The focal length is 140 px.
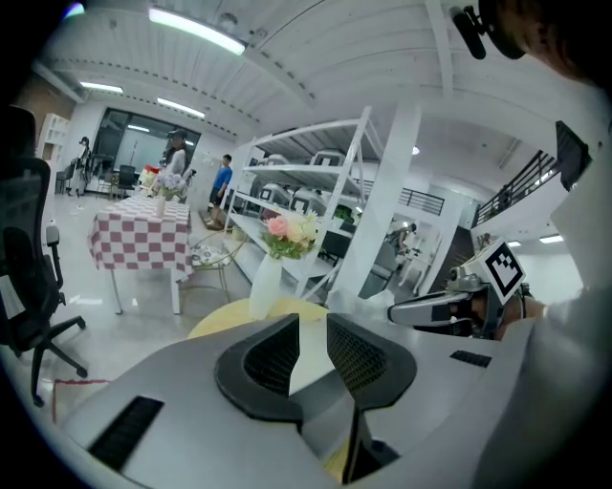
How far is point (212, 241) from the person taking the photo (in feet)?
8.133

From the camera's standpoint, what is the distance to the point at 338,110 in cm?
169.1

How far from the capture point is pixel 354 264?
4.333 feet

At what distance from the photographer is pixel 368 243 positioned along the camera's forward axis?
4.183 ft

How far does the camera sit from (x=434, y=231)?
4878mm

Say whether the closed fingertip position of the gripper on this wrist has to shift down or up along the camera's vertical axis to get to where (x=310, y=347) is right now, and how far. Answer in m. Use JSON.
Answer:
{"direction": "down", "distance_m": 0.189}

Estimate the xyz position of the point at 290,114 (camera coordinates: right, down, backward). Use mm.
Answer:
(-392, -2599, -2316)

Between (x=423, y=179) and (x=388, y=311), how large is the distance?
297.33 inches

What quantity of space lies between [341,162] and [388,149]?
1.707ft

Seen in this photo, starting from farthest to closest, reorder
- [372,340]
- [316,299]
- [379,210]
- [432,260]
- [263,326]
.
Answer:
[432,260], [316,299], [379,210], [263,326], [372,340]

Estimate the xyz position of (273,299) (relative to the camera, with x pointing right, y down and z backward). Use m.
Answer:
(-0.105, 0.165, -0.404)

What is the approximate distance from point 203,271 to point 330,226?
5.226 feet

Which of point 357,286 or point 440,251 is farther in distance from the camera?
point 440,251

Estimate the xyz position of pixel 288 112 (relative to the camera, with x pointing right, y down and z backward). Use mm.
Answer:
(-427, -2616, -2277)

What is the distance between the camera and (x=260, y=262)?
81.09 inches

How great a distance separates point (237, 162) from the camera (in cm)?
433.7

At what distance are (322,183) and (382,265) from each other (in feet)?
3.817

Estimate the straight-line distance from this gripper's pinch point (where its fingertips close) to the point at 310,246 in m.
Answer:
0.290

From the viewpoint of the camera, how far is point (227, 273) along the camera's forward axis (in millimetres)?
1703

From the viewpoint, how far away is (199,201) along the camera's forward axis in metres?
3.876

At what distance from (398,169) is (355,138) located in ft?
1.787

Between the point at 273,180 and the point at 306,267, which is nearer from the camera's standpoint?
the point at 306,267

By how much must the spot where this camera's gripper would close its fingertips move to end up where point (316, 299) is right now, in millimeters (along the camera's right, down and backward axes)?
(75, 590, -1489)

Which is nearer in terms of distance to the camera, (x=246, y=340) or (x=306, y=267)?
(x=246, y=340)

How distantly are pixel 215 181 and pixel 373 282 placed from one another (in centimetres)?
365.2

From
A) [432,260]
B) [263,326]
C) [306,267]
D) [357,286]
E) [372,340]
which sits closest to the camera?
[372,340]

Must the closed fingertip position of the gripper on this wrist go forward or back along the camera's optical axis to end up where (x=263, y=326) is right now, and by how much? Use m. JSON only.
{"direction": "back", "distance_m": 0.023}
